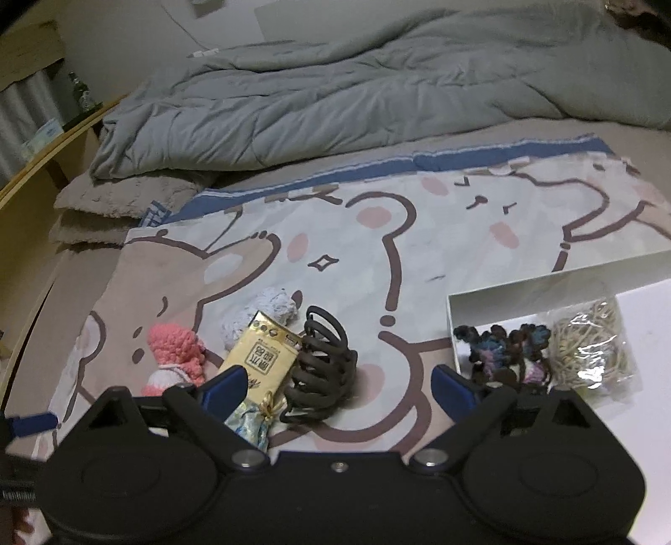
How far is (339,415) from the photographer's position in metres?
0.248

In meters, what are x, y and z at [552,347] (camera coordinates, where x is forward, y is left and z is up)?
(0.208, -0.171, -0.046)

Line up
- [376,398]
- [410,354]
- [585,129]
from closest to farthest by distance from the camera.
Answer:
[376,398] < [410,354] < [585,129]

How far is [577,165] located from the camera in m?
0.364

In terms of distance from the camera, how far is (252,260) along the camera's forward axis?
409mm

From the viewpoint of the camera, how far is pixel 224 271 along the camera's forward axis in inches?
16.28

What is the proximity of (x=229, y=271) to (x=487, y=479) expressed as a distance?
0.412 metres

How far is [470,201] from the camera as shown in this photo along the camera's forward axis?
381 mm

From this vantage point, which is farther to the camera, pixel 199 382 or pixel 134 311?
pixel 134 311

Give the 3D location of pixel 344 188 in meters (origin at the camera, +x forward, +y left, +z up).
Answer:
(0.449, -0.004, 0.154)

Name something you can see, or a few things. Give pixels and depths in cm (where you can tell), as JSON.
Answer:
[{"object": "wooden shelf", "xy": [41, 155]}, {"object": "white box", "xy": [546, 288], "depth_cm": 23.3}, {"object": "packet", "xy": [261, 359], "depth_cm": 26.6}, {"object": "rumpled grey duvet", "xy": [355, 92], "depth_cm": 56.2}]

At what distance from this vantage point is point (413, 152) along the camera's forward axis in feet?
1.705

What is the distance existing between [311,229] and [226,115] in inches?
15.60

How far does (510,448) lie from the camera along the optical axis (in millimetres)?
53

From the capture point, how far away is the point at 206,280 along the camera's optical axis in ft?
1.358

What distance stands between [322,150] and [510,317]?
49.9cm

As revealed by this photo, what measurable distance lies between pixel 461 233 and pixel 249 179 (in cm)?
48.0

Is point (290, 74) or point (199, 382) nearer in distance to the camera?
point (199, 382)
